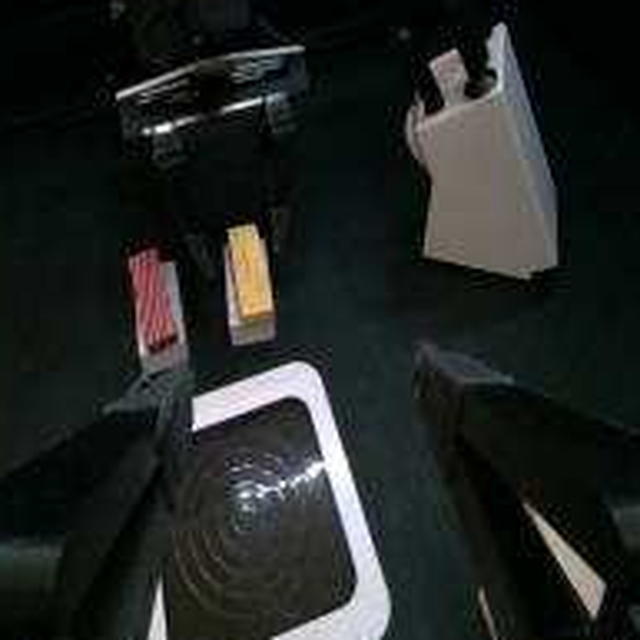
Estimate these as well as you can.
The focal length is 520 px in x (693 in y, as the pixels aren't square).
Query: Distance from camera to pixel [237, 363]: does it exceed 20 inches? Return a boolean.
Result: False
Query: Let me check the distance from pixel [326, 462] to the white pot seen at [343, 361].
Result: I can't spot any white pot.
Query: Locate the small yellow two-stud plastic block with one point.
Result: I can't see the small yellow two-stud plastic block here.
Query: Give the pixel coordinates of a knife block.
Result: [482, 160]
